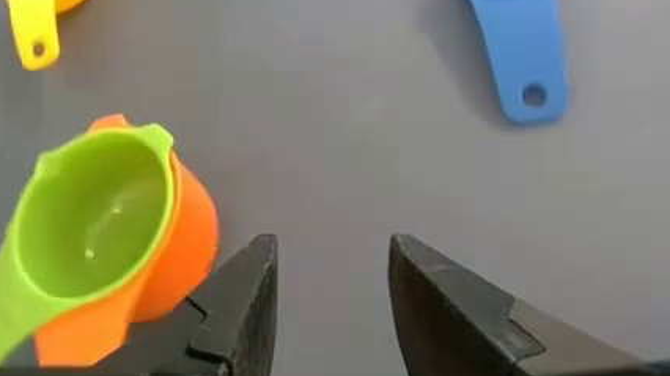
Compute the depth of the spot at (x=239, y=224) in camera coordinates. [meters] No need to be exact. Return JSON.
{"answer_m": 0.27}
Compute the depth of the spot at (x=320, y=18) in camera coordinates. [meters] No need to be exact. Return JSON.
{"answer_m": 0.32}
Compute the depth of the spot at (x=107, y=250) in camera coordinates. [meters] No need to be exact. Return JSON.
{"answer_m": 0.25}
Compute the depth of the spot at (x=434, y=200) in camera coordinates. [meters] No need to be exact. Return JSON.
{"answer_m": 0.26}
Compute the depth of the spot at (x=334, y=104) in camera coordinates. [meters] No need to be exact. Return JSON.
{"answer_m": 0.29}
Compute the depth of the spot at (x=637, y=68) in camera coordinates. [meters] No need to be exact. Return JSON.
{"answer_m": 0.26}
